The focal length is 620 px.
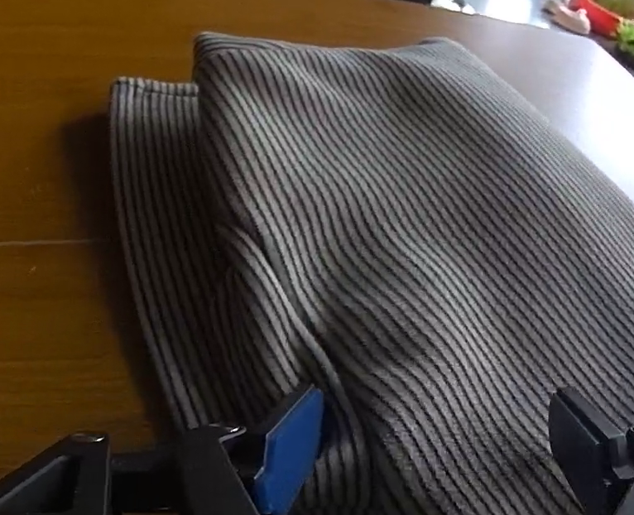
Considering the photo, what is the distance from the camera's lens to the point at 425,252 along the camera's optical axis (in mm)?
195

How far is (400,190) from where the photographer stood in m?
0.214

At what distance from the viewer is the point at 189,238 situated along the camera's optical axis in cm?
20.9

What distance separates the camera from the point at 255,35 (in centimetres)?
35.9

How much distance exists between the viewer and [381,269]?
187 mm

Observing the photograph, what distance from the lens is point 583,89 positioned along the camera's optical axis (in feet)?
1.372

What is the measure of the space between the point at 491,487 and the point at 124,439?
3.98 inches

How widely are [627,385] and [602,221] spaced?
3.04 inches

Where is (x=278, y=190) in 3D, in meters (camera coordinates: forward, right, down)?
(0.198, -0.013, -0.021)

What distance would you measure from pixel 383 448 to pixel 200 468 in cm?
6.2

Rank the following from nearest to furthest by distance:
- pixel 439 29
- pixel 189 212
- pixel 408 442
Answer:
1. pixel 408 442
2. pixel 189 212
3. pixel 439 29

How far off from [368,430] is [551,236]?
4.17 inches

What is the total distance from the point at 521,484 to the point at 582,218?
0.117 metres

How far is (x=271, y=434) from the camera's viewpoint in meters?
0.112

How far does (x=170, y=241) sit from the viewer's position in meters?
0.208

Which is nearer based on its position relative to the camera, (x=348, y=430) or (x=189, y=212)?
(x=348, y=430)

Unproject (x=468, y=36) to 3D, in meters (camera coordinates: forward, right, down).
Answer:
(0.434, 0.109, -0.166)

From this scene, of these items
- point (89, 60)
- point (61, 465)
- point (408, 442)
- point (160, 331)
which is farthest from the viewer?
point (89, 60)

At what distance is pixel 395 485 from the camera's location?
13.6 cm

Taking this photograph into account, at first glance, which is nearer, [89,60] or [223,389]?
[223,389]

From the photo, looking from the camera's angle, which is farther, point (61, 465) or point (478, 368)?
point (478, 368)

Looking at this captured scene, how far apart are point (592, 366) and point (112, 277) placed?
159mm

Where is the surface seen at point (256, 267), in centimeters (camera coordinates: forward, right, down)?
(18.0, -1.8, 0.3)
